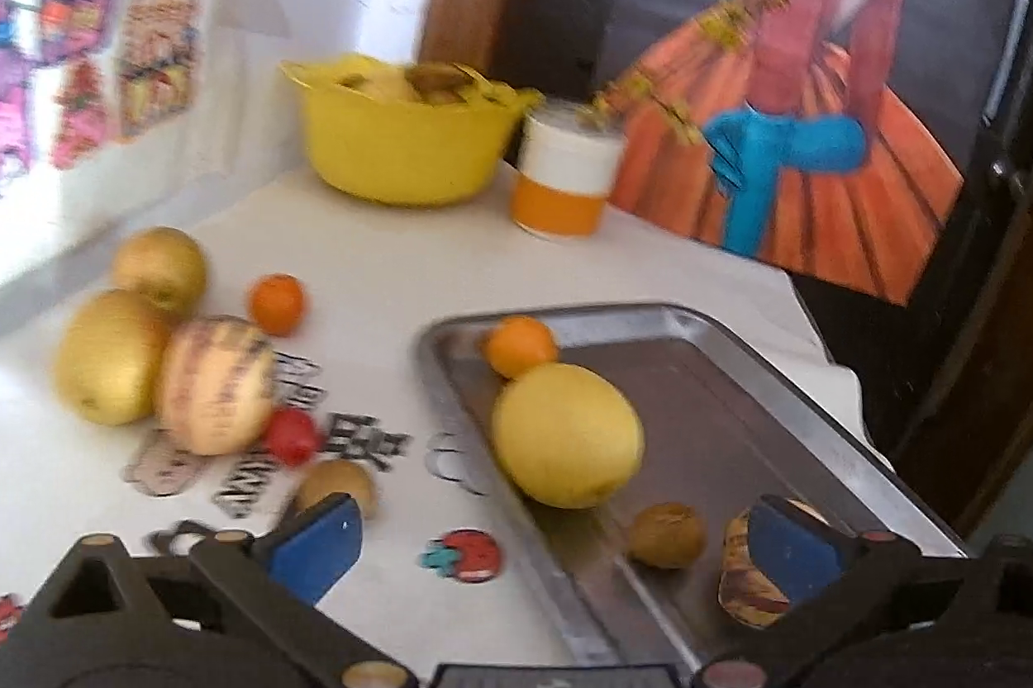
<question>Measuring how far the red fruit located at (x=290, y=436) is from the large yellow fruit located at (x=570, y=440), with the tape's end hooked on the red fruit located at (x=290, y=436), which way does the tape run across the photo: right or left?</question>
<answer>right</answer>
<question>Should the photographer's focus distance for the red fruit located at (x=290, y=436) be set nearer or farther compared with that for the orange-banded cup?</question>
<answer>nearer</answer>
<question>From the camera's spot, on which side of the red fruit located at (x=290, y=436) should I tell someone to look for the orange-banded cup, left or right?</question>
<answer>right</answer>
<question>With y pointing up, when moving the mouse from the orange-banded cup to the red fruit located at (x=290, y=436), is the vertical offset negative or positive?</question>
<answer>negative</answer>
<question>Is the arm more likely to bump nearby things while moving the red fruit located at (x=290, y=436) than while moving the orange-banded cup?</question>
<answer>no</answer>
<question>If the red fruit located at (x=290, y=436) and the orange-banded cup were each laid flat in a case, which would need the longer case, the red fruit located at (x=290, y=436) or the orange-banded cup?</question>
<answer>the orange-banded cup</answer>
